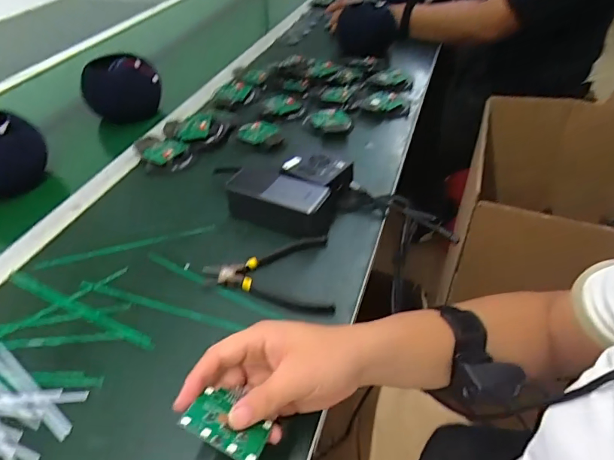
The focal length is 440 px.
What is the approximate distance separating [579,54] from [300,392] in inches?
49.36

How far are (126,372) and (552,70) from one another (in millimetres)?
1304

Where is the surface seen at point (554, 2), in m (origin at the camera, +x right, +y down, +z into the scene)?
(0.563, -0.518, 1.012)

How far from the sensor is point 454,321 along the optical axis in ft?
1.342

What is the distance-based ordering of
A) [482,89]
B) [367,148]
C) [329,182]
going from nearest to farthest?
[329,182] < [367,148] < [482,89]

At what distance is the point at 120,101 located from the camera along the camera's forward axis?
80.3cm

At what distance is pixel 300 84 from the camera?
2.840 ft

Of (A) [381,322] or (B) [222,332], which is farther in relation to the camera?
(B) [222,332]

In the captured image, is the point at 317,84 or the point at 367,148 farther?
the point at 317,84

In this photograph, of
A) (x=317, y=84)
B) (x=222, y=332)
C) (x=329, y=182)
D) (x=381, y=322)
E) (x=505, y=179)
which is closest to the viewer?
(x=381, y=322)

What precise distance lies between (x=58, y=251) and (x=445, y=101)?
100.1 centimetres

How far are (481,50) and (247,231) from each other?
86.5 cm

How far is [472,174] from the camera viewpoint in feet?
3.281

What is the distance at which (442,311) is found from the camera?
0.426 meters

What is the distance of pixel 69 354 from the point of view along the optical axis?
0.435 m

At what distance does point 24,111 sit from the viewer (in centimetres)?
93.6

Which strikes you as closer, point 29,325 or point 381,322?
point 381,322

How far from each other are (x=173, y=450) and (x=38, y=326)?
8.16 inches

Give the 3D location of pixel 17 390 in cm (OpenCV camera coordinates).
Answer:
(-26.5, 14.7, 40.7)

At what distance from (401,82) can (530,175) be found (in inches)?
14.74

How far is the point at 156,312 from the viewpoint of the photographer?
474mm

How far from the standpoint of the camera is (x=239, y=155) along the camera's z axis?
2.228ft

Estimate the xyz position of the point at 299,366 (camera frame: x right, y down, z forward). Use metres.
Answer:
(-0.005, 0.105, 0.340)
